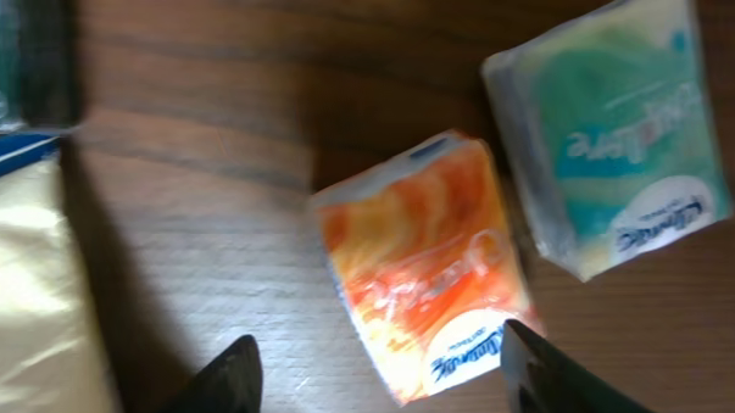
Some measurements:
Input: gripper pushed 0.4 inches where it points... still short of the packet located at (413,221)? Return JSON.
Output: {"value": true}
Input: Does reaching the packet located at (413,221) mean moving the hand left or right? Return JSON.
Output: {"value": "right"}
